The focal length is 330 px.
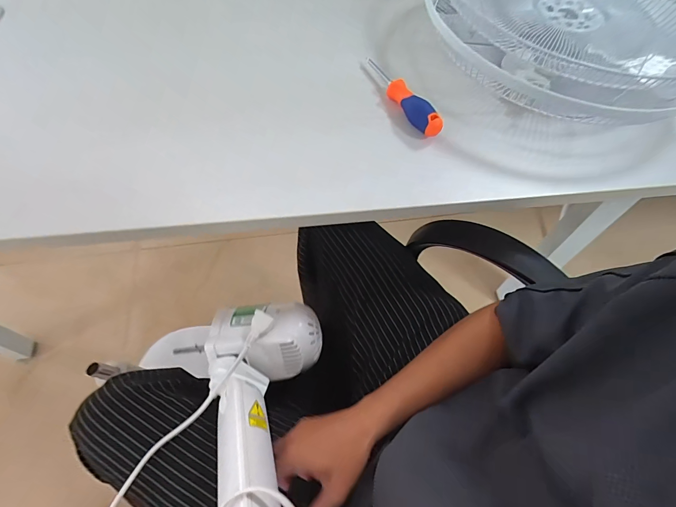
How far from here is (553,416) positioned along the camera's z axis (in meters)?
0.263

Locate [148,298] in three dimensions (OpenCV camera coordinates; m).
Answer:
(-0.647, 0.153, 1.119)

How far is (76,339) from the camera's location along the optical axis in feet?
3.477

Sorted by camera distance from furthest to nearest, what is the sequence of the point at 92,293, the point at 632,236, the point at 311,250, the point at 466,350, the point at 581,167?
the point at 632,236 > the point at 92,293 > the point at 311,250 > the point at 581,167 > the point at 466,350

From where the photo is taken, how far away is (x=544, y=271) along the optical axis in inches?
18.44

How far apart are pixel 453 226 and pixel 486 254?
0.065 metres

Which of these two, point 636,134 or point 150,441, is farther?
point 636,134

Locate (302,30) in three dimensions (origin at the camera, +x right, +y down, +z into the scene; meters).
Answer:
(-0.092, -0.577, 0.849)

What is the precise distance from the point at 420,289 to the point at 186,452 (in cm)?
38.5

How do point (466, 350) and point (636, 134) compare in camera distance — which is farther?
point (636, 134)

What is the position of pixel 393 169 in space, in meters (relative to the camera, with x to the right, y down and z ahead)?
(0.083, -0.126, 0.493)

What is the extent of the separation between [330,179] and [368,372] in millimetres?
308

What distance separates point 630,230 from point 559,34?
1076 millimetres

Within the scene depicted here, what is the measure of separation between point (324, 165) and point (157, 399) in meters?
0.414

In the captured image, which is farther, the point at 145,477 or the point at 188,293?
the point at 188,293

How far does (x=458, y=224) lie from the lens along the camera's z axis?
51.6cm

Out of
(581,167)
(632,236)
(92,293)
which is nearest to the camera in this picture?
(581,167)

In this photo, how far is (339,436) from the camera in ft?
1.170

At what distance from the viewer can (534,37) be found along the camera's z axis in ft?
1.739

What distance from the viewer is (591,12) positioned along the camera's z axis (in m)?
0.535

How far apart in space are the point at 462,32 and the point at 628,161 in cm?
30.0

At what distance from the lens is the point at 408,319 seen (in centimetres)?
47.6

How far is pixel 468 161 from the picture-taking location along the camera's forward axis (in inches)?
18.08
